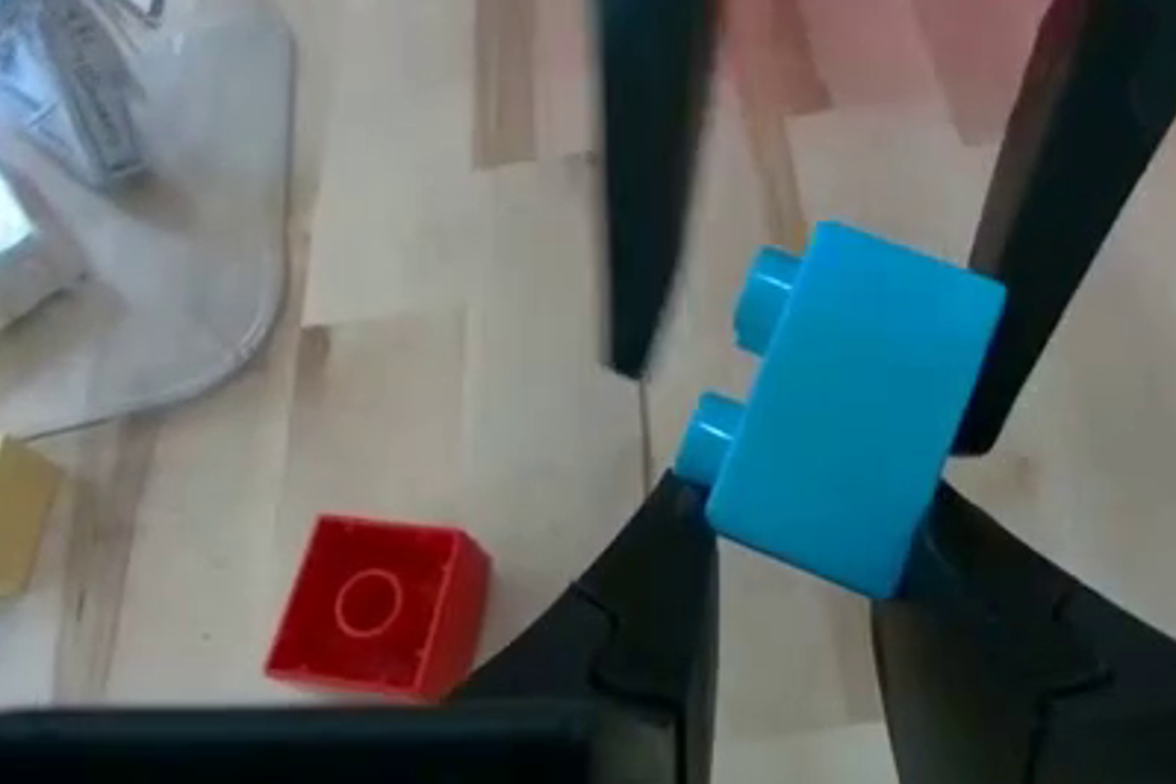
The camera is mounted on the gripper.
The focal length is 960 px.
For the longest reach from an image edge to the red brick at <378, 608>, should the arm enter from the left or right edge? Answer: Right.
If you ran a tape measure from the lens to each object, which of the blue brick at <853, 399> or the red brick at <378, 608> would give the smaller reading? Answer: The blue brick.
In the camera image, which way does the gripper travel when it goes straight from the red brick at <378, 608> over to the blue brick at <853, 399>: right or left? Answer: Right.
